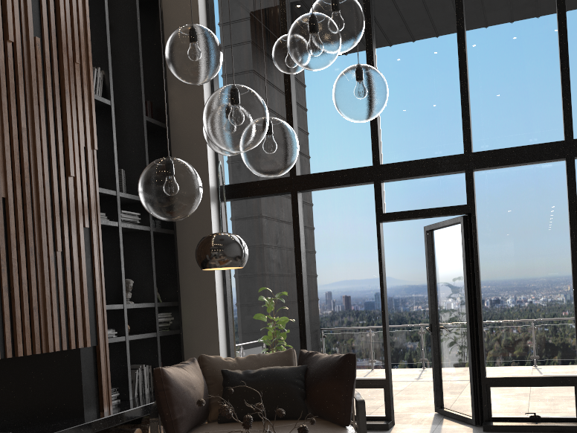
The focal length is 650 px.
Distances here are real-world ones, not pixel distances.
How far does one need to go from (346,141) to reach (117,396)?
326 centimetres

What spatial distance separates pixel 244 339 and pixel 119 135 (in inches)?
95.1

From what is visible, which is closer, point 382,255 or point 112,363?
point 112,363

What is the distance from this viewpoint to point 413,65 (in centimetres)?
641

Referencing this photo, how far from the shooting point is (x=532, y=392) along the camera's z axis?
5.68 meters

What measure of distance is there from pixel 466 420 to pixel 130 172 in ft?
13.3

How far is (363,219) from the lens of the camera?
6434 millimetres

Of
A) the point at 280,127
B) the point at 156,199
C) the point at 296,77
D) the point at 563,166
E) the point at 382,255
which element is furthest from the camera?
the point at 296,77

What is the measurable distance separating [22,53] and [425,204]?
363 cm

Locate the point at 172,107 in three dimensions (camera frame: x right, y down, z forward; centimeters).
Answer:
(-121, -112, 704)

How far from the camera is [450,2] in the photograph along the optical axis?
6345 mm

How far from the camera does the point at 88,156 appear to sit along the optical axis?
5.43m

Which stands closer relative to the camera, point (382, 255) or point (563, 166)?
point (563, 166)

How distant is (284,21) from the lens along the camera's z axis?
22.4 ft

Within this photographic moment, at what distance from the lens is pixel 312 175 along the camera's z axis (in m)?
6.57

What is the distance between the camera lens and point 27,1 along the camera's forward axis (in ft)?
16.4

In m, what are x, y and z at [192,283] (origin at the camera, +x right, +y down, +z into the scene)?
(-0.99, 0.69, 6.76)

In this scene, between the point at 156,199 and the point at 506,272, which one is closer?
the point at 156,199

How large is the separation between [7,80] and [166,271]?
2.68 meters

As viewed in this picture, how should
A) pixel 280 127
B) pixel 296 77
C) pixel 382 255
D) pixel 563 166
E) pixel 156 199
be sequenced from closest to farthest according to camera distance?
pixel 156 199 → pixel 280 127 → pixel 563 166 → pixel 382 255 → pixel 296 77

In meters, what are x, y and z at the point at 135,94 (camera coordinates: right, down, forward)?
(-1.50, -1.17, 6.63)

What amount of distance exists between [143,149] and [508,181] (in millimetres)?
3474

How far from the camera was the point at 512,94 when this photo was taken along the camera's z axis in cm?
605
